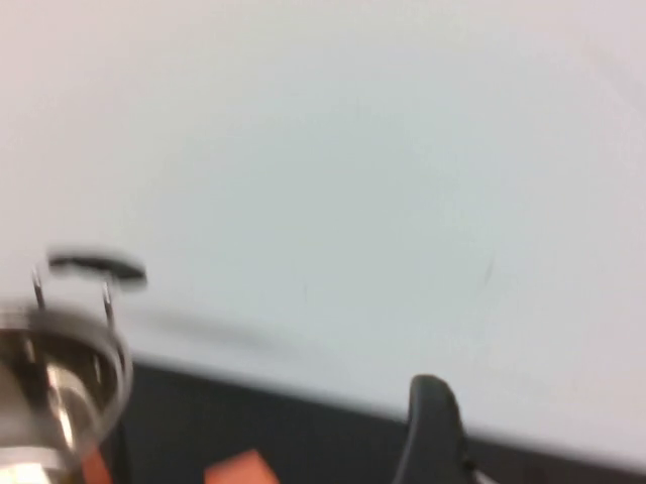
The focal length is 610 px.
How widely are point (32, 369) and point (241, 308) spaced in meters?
0.180

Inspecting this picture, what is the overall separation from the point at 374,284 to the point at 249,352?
0.463 feet

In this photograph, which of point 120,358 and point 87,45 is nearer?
point 120,358

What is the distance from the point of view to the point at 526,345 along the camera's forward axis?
45.4 centimetres

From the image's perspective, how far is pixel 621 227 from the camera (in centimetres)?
39.7

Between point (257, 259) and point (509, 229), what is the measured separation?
0.659 ft

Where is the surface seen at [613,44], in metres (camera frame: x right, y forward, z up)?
(0.166, 0.351, 0.120)

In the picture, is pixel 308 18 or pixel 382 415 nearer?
pixel 308 18

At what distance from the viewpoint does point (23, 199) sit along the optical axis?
0.565m

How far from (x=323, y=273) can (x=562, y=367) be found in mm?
191

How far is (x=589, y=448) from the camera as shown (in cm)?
46.4

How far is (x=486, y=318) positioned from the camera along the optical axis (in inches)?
17.97

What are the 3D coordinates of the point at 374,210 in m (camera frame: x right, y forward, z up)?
(0.040, 0.452, 0.033)

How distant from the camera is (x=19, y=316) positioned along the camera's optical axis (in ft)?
1.306

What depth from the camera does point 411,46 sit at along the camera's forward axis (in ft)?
1.281

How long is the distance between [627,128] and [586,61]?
0.048 m

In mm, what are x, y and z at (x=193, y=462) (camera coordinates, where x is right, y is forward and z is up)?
(-93, 447, -151)

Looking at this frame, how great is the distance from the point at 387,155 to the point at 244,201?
4.86 inches

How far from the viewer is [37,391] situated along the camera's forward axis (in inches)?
15.58

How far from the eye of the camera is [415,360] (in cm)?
49.1
